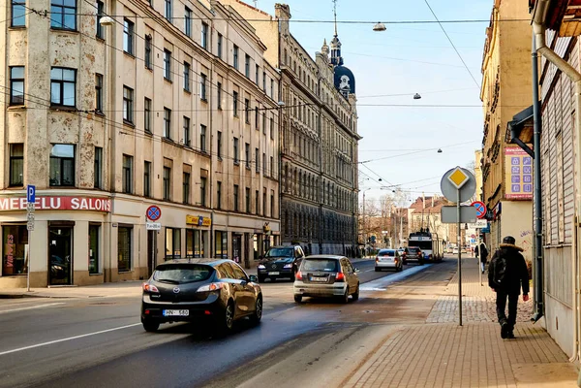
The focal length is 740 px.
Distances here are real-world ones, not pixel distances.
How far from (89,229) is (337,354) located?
23.4 meters

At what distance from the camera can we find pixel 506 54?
38.6 meters

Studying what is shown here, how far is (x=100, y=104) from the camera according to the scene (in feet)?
111

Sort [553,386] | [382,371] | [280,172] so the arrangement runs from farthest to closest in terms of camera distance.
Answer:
[280,172], [382,371], [553,386]

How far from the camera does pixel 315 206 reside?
261 feet

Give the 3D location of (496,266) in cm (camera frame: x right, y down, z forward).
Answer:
(358, 126, 1284)

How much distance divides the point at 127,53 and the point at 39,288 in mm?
12176

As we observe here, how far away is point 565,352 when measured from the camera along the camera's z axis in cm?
1037

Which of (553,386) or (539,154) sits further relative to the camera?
(539,154)

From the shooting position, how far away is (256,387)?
28.2 ft

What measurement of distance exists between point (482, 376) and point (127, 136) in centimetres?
2944

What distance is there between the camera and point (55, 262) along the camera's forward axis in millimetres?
31484

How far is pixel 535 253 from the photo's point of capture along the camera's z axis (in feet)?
47.7

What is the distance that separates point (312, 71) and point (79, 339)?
69.0m

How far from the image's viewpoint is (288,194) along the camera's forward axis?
68.1 m

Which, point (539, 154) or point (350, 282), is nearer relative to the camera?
point (539, 154)

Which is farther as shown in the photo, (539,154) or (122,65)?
(122,65)

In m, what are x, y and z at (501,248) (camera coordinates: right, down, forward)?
(3.69, 0.96, 12.90)

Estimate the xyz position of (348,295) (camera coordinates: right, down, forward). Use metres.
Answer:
(1.71, 3.00, 21.86)

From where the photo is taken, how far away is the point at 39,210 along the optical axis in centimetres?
3131

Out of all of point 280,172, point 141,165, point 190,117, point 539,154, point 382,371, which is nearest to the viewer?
point 382,371

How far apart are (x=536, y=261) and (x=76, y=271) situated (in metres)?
22.3

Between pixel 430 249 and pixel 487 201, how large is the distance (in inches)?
658
